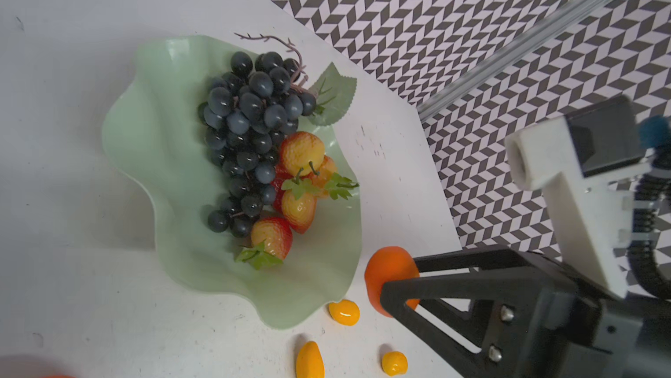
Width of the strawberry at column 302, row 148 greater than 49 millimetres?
No

